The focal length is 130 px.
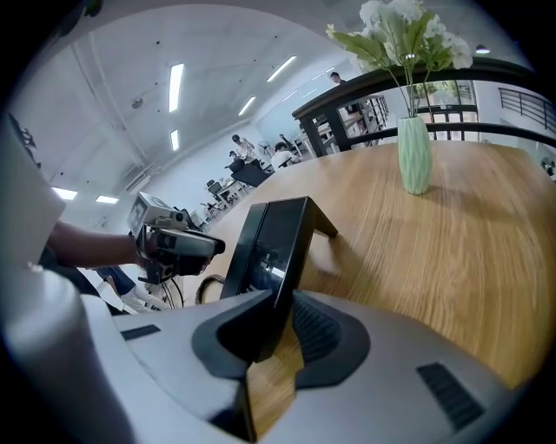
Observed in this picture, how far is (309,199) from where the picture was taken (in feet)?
0.45

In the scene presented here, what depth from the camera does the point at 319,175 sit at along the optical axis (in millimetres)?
427

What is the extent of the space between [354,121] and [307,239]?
1513mm

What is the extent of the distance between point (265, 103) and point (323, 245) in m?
6.36

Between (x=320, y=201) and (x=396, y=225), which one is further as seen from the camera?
(x=320, y=201)

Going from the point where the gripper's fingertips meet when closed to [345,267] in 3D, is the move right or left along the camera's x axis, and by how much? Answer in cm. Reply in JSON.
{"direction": "right", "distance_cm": 9.3}

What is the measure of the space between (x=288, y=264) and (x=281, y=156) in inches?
93.16

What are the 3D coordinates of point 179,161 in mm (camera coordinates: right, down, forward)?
(-3666, -2321, 3804)

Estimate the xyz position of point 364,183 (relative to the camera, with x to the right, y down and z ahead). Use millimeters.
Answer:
(193, -97, 265)

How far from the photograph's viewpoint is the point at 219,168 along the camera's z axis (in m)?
4.60

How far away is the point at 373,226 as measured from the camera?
0.582 ft

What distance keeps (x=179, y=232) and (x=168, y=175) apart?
215.47 inches

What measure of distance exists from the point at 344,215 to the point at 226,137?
6.12 m

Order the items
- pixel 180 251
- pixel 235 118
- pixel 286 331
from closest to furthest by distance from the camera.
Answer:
1. pixel 286 331
2. pixel 180 251
3. pixel 235 118

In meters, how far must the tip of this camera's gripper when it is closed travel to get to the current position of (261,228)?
0.09

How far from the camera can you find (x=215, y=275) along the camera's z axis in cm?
29.0

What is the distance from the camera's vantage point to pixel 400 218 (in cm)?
15.8

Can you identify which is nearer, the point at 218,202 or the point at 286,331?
the point at 286,331

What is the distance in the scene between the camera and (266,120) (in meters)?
4.70

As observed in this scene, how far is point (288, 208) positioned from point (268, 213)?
3.6cm

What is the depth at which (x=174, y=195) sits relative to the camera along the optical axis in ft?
12.68

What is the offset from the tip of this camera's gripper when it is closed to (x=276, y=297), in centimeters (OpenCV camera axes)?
(0.3, 2.1, 1.9)

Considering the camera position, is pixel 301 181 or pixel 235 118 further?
pixel 235 118

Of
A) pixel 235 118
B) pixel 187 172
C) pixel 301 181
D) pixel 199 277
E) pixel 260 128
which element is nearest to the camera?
pixel 199 277

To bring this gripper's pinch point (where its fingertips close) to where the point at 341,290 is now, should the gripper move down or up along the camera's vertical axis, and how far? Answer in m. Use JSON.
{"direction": "down", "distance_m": 0.026}

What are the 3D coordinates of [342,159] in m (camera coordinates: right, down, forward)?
(0.230, -0.242, 0.429)

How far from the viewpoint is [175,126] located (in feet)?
9.01
